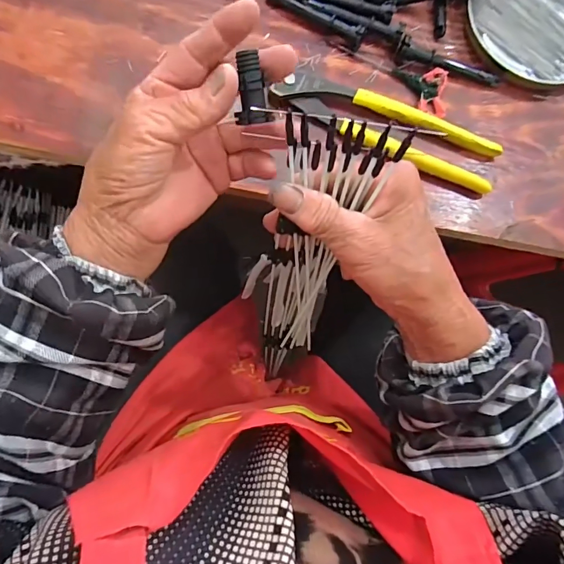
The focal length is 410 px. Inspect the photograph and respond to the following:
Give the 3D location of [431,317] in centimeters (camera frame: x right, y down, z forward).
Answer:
(8.8, 2.1, 24.3)

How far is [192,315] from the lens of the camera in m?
0.555

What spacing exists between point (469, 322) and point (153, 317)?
0.190m

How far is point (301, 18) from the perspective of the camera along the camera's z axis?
0.371 meters

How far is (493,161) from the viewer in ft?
1.204

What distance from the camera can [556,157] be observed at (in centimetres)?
36.9

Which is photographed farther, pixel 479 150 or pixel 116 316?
pixel 479 150

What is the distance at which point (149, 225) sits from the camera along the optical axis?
0.803 ft

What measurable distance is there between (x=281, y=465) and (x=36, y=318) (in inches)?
6.24

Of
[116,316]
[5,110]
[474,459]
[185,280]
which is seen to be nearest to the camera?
[116,316]

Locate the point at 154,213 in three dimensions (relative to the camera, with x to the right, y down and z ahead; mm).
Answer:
(-75, -40, 243)

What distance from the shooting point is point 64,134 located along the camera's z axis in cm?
33.9

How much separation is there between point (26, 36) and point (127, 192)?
9.13 inches

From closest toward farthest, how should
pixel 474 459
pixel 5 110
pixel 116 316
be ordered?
pixel 116 316 < pixel 474 459 < pixel 5 110

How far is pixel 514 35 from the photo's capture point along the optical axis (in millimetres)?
386

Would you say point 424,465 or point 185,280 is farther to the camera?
point 185,280

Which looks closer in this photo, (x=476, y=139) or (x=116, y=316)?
(x=116, y=316)

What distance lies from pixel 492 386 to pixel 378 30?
1.020ft

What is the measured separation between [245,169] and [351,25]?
18.8 cm

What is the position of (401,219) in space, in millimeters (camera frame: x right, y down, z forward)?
(67, -35, 234)

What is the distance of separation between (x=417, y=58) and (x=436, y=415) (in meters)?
0.301

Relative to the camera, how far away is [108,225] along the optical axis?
241 millimetres

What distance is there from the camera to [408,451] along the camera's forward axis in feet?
0.934
